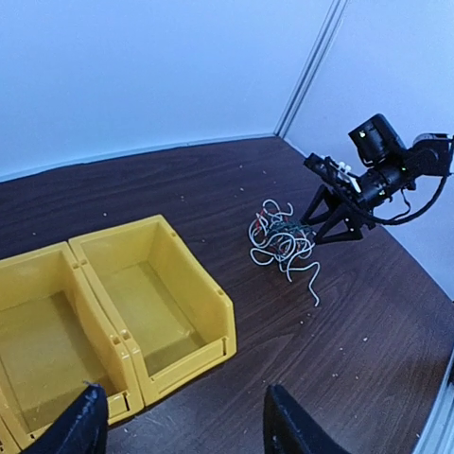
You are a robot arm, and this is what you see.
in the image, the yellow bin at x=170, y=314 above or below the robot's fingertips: Above.
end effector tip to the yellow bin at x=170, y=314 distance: 29.1 centimeters.
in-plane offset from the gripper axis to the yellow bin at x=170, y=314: Left: 1.8 centimeters and down: 15.7 centimeters.
